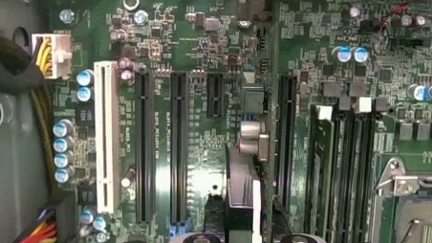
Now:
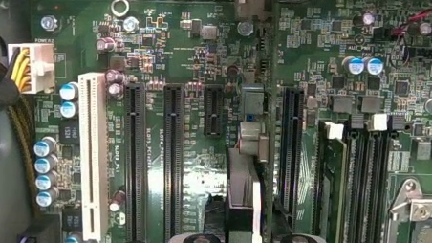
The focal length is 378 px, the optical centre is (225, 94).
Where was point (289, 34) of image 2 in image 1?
[283, 26]
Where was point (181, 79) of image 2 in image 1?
[186, 67]
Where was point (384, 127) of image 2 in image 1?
[369, 109]
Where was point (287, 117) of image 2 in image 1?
[281, 100]
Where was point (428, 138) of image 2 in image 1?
[410, 120]
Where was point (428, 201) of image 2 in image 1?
[410, 178]
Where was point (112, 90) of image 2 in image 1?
[124, 76]
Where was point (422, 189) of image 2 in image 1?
[405, 168]
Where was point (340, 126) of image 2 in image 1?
[329, 108]
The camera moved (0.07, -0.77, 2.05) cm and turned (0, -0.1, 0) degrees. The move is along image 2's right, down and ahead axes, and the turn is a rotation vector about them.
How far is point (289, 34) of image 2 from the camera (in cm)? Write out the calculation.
In image 1: (283, 26)
Lens distortion: small
With the camera's turn undone = (283, 26) rotated by (0, 0.1, 0) degrees = (284, 26)
Shift in y = 26 - 34 = -8 px, too small to triangulate
Depth by eye ≈ 19.3 cm
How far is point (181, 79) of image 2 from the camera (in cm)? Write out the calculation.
In image 1: (186, 67)
Lens distortion: small
With the camera's turn undone = (186, 67) rotated by (0, 0.1, 0) degrees = (187, 67)
Shift in y = 67 - 79 = -12 px
Pixels from centre = 67 - 94 = -27 px
Depth = (focal length · move down - pixels from centre · move ahead) / shift = (378 · (-0.77) - (-27) · 2.05) / (-12) = (-291.06 - (-55.35)) / (-12) = -235.71 / (-12) = 19.6 cm
